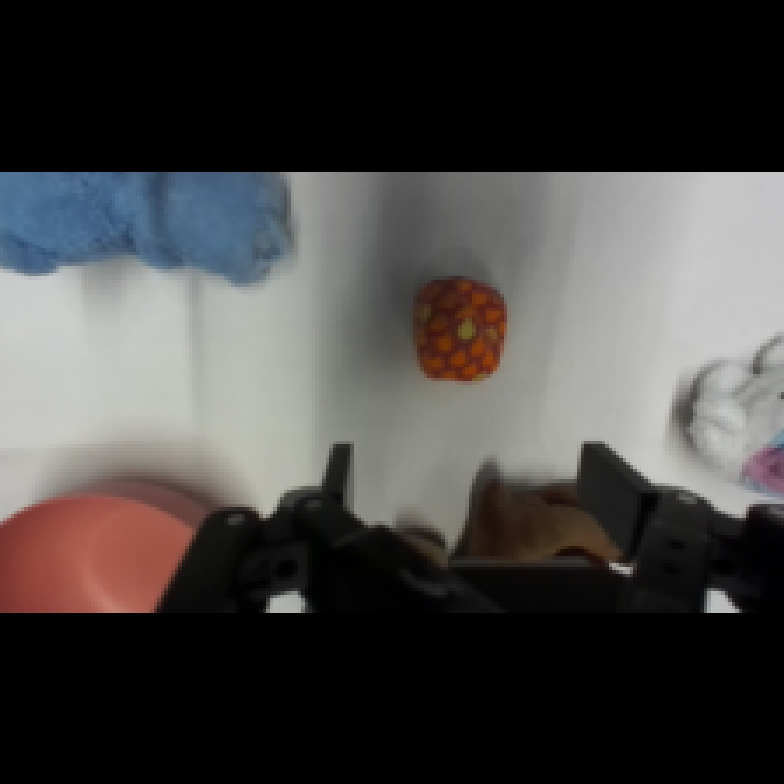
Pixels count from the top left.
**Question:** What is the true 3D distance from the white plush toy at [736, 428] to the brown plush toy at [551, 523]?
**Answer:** roughly 15.1cm

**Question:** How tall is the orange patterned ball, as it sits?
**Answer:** It stands 5.8cm high.

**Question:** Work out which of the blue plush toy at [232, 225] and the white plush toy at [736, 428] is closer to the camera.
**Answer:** Looks like the blue plush toy.

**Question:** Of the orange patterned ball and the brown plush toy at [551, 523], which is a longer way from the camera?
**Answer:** The brown plush toy is further away.

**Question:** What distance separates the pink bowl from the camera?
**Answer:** Roughly 32.2cm.

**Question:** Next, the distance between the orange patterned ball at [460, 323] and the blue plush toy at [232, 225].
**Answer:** Somewhere around 13.8cm.

